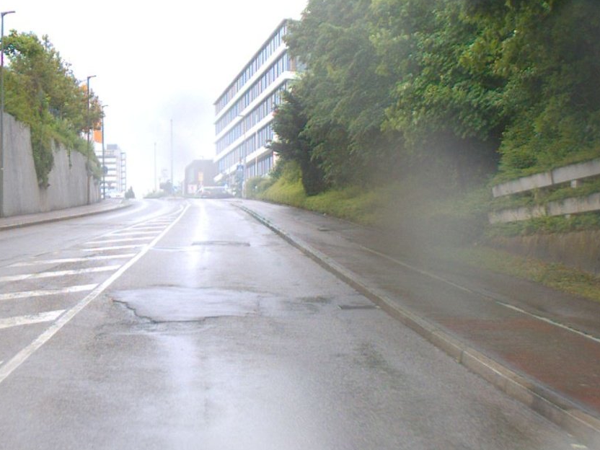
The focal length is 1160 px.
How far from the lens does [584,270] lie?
19.4m

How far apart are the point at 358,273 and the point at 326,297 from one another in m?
2.32

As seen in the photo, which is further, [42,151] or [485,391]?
[42,151]

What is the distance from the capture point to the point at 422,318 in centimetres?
1310

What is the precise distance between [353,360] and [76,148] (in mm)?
63643

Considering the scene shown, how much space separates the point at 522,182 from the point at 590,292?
985cm

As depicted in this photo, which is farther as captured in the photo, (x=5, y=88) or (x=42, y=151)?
(x=42, y=151)

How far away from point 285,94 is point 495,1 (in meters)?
47.4

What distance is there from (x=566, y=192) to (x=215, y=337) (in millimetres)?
12034

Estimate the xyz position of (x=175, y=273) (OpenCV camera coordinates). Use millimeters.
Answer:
(-2122, 788, 19762)

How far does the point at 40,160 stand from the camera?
56347mm

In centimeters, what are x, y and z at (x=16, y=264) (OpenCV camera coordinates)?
(-529, 70, 2141)

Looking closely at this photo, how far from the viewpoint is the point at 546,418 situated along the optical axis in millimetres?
8018

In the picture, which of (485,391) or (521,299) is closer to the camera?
(485,391)

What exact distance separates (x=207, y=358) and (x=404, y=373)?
1775 millimetres

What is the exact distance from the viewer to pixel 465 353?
35.7ft

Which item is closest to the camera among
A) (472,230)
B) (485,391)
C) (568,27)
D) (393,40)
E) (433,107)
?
(485,391)

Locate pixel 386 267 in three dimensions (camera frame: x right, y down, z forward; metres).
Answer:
(1.45, 0.68, 20.04)

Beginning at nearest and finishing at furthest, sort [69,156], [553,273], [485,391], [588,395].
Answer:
[588,395], [485,391], [553,273], [69,156]

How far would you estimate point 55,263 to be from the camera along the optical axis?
2166 centimetres

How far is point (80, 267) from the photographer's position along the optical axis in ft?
68.3

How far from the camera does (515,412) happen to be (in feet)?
27.4

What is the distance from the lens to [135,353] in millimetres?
10655
